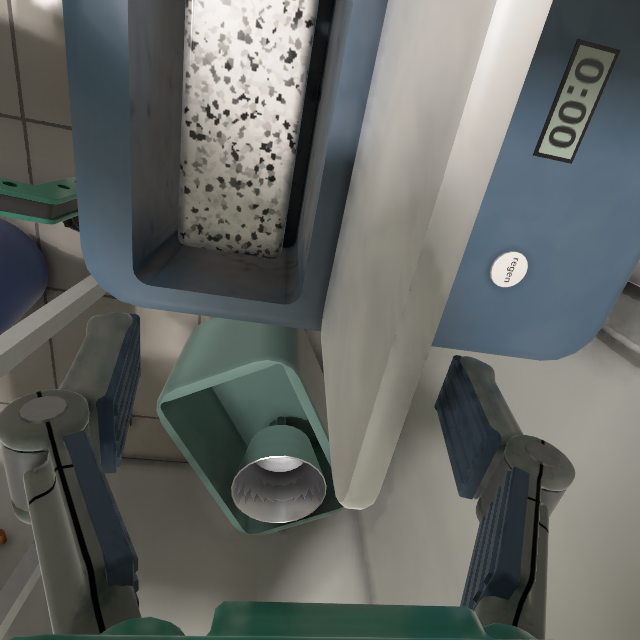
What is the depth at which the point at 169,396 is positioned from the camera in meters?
0.672

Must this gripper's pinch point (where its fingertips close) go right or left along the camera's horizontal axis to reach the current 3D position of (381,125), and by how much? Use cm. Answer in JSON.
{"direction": "right", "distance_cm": 3.4}

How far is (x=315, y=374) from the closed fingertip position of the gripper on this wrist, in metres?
0.730

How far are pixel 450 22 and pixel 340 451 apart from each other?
146 mm

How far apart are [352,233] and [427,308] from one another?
112 millimetres

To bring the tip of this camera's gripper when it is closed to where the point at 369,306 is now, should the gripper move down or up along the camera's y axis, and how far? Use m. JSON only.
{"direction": "up", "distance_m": 0.022}

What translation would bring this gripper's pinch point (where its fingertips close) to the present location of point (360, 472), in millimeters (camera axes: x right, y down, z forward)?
(20, 36, 12)

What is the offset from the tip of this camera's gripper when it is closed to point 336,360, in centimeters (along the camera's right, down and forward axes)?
(1.5, 0.4, 7.6)

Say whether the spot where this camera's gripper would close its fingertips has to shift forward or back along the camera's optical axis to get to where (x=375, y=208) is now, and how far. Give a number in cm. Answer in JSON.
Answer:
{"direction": "forward", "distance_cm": 3.8}

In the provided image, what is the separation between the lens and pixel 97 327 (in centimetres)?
10.7

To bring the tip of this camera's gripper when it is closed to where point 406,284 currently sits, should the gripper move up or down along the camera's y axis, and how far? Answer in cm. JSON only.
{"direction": "up", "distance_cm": 2.7}

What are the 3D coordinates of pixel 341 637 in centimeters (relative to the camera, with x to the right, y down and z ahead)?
(0.2, 3.3, 4.0)

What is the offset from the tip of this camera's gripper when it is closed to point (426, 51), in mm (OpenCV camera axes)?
(40, -102, -2)

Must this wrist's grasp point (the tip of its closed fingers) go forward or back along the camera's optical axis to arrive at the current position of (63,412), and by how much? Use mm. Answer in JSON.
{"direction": "back", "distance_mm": 50}

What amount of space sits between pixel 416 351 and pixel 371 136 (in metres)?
0.133

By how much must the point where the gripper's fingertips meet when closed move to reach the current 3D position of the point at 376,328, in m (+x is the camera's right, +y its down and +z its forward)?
(0.025, -0.014, 0.007)

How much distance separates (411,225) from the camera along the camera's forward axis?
0.366ft

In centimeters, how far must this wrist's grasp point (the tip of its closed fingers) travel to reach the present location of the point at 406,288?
4.3

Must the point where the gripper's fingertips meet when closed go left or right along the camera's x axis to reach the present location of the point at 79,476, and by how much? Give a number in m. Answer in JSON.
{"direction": "left", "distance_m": 0.034}

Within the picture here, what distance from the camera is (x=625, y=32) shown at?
233 millimetres
